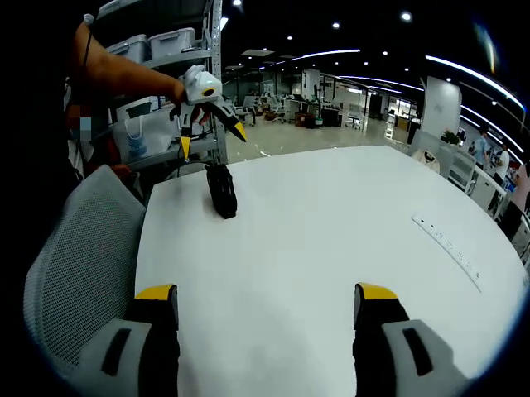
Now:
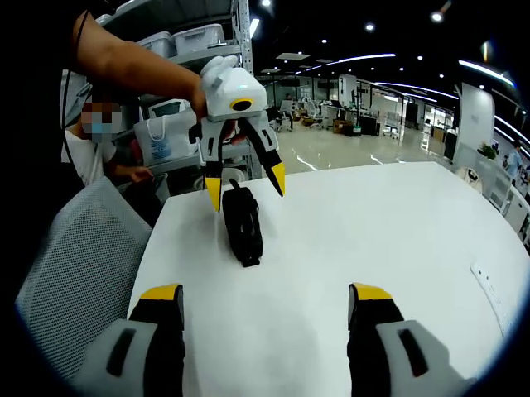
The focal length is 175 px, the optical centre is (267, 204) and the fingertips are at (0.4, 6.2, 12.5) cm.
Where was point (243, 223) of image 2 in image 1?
[223, 185]
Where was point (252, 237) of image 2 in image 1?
[230, 196]
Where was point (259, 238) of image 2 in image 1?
[234, 198]
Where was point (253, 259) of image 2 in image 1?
[231, 213]
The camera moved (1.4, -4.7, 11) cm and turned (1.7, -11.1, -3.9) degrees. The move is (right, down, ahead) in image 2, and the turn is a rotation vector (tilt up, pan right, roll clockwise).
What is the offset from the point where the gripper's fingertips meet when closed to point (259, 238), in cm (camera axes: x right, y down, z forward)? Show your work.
In image 1: (234, 198)
Lens distortion: small
With the camera's turn undone = (234, 198) rotated by (-1.7, 11.1, 3.9) degrees = (269, 202)
Disparity in y = 202 - 238 = -36 px
Pixels from centre = 202 - 204 = -2 px
Depth = (focal length * move down - pixels from centre * move ahead) / disparity = (175 * (-4.7) - (-2) * 11) / (-36) = (-822.5 - (-22)) / (-36) = -800.5 / (-36) = 22.2 cm
Right of the camera = (x - centre x) * depth / focal length = (259 - 267) * 22.2 / 175 = -1.0 cm
Down from the camera = (y - centre y) * depth / focal length = (238 - 204) * 22.2 / 175 = 4.3 cm
From the fingertips = (right, down, depth) - fingertips = (-1.0, 4.3, 22.2) - (0.4, 6.2, 12.5) = (-1.4, -1.9, 9.7) cm
Would the fingertips close on that exact spot? no
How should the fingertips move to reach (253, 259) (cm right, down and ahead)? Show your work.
In image 1: (231, 213)
Lens distortion: small
With the camera's turn undone = (231, 213) rotated by (-1.7, 11.1, 3.9) degrees = (265, 217)
Disparity in y = 217 - 259 = -42 px
Pixels from centre = 217 - 204 = 13 px
Depth = (focal length * move down - pixels from centre * move ahead) / disparity = (175 * (-4.7) - 13 * 11) / (-42) = (-822.5 - 143) / (-42) = -965.5 / (-42) = 23.0 cm
Right of the camera ≈ -1.8 cm
Down from the camera ≈ 7.4 cm
From the fingertips = (right, down, depth) - fingertips = (-1.8, 7.4, 23.0) - (0.4, 6.2, 12.5) = (-2.2, 1.2, 10.5) cm
Would the fingertips close on that exact spot? no
